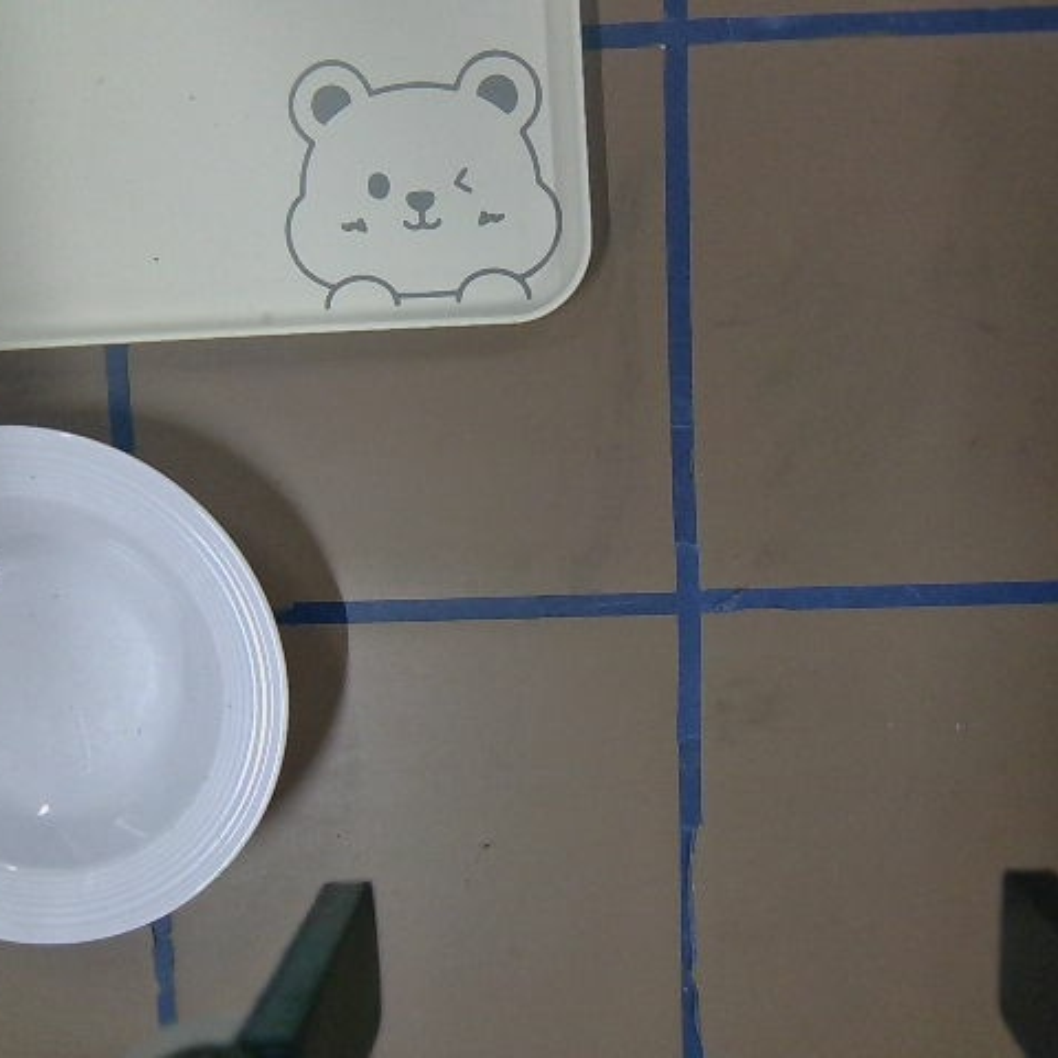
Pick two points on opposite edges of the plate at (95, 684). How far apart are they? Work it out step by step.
True span ≈ 21.6 cm
Edge pixels: (91, 441), (91, 937)
Span in pixels = 937 - 441 = 496 px
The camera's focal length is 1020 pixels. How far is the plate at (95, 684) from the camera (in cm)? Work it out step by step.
Distance from the camera = focal length * true span / span in pixels = 1020 * 21.6 / 496 = 44.4 cm
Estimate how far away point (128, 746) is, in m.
0.45
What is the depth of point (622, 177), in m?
0.42
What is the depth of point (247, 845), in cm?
46.4
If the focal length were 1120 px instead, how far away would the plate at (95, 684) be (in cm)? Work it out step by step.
Distance from the camera = focal length * true span / span in pixels = 1120 * 21.6 / 496 = 48.8 cm
